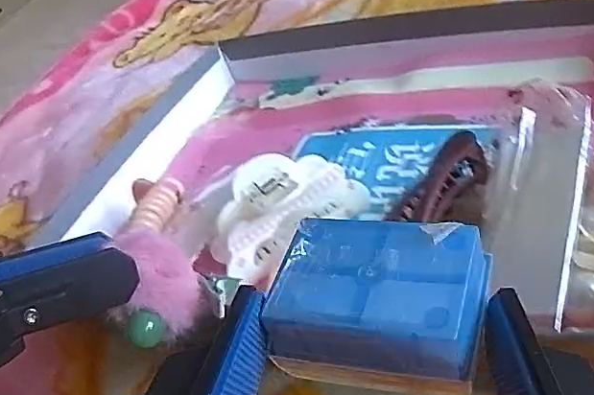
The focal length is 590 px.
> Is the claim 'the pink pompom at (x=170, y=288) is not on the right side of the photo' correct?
Yes
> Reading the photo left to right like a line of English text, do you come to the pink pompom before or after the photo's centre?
Before
